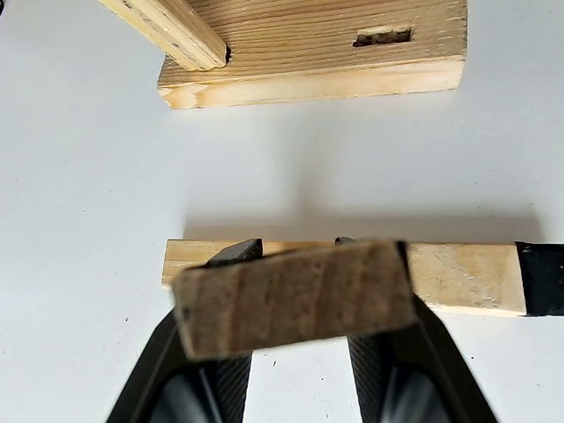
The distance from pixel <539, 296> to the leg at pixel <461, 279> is 0.031 m.
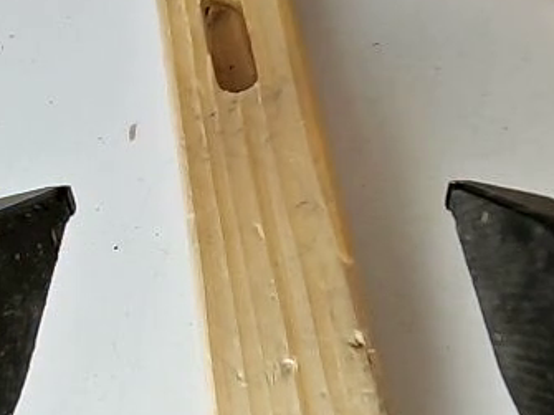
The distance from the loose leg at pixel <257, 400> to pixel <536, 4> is 0.132 m.
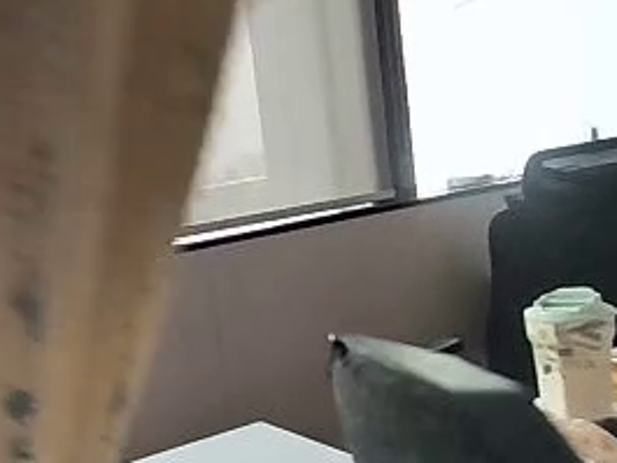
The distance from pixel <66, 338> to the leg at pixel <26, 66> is 0.043 m.
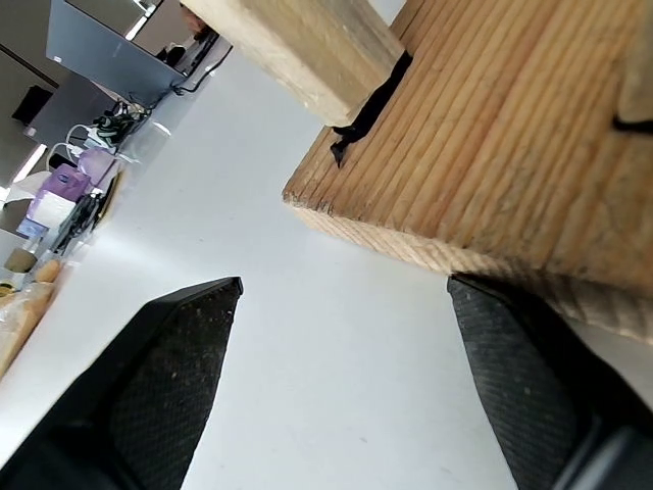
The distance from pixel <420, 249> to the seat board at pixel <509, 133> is 0.041 m.
